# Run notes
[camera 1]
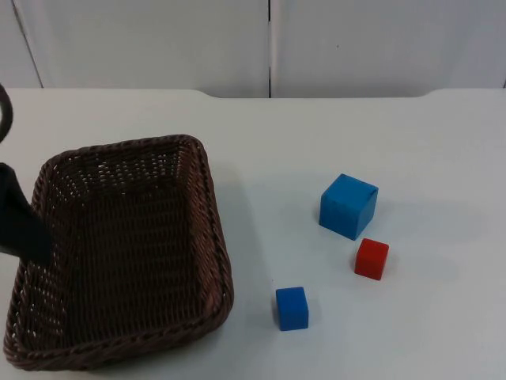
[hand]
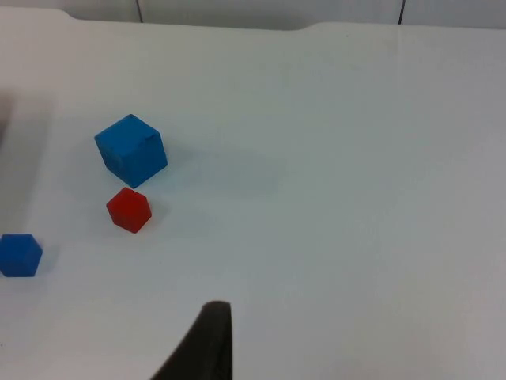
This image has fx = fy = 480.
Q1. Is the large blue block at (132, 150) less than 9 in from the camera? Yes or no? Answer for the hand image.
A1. No.

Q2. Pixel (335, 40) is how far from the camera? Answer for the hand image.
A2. 27.3 in.

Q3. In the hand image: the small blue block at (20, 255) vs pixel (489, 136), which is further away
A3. Pixel (489, 136).

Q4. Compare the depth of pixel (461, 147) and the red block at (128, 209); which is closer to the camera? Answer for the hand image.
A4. The red block at (128, 209).

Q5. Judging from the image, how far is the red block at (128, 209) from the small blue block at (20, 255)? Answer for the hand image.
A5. 4.0 in.

